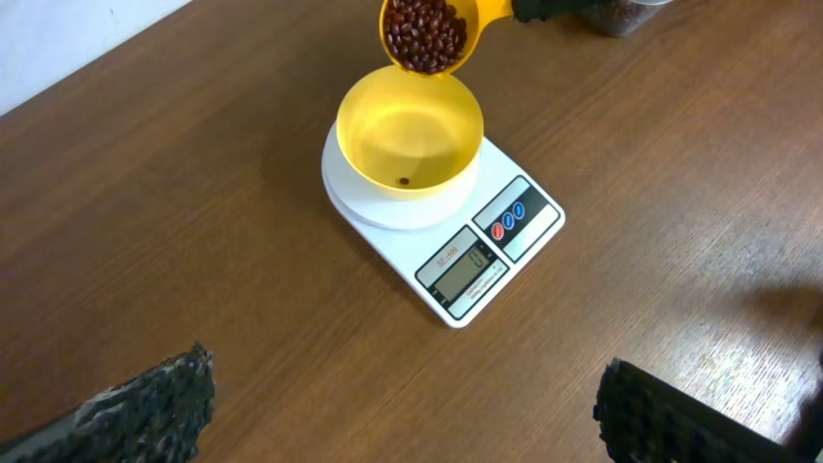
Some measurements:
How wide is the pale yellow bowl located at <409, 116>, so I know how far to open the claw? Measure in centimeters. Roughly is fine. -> ~12 centimeters
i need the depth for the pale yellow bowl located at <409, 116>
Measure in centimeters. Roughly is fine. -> ~39 centimeters
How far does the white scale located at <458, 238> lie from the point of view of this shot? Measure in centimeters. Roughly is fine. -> ~37 centimeters
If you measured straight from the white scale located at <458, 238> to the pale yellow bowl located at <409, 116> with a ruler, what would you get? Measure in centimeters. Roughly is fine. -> ~12 centimeters
